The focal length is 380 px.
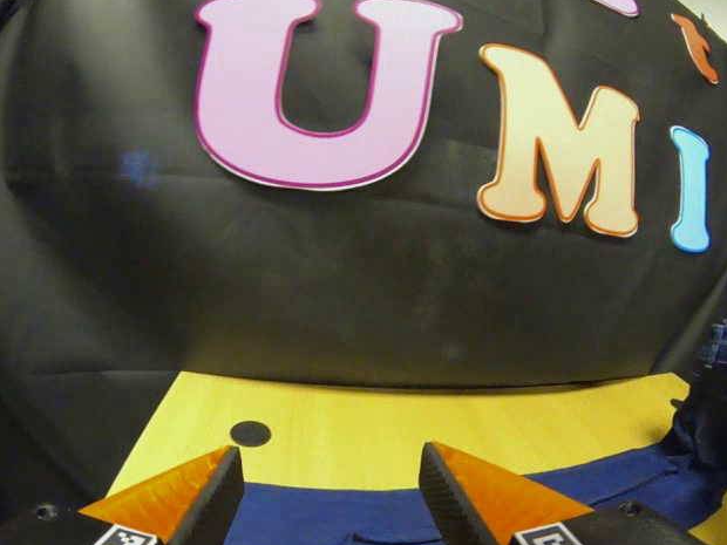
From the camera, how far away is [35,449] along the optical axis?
40.7 centimetres

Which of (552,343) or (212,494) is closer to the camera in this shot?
(212,494)

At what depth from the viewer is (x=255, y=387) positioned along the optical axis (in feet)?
1.724

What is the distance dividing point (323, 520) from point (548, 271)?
0.484m

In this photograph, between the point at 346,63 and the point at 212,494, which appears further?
the point at 346,63

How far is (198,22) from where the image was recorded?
1.101 feet

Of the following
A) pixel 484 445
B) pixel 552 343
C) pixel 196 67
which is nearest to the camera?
pixel 196 67

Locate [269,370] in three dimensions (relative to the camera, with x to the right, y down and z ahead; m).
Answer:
(-0.142, 0.169, 0.538)

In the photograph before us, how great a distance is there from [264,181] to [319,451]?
383 millimetres

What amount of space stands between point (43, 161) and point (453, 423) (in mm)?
726

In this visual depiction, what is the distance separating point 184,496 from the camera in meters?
0.086

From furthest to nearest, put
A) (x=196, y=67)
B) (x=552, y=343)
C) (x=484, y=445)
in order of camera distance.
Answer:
(x=552, y=343) → (x=484, y=445) → (x=196, y=67)

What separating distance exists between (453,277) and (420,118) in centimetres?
23.9

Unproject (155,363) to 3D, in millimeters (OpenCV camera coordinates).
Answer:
(-324, 160, 505)

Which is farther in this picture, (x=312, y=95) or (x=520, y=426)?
(x=520, y=426)

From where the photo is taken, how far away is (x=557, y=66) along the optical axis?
437 millimetres

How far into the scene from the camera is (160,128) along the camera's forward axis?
1.246 feet

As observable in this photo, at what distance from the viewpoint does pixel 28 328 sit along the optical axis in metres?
0.406

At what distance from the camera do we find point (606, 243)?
529mm

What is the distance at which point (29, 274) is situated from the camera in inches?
15.22

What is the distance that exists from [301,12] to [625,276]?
68.4 cm

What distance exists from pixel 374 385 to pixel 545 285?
0.320 metres

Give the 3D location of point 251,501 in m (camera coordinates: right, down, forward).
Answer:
(-0.116, 0.279, 0.320)
